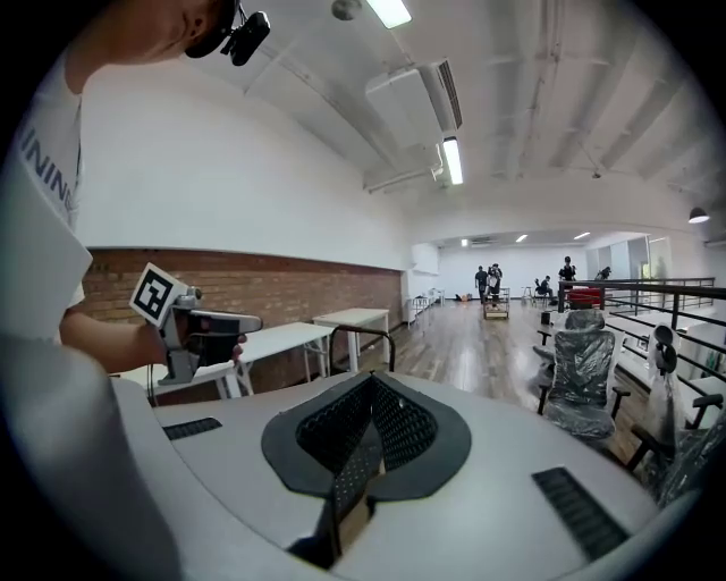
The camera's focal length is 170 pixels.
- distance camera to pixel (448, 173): 242.1 cm
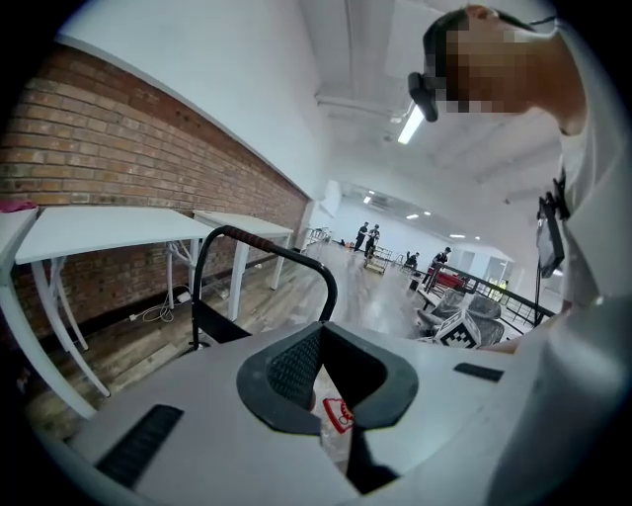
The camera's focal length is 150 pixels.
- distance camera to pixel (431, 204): 300.2 cm
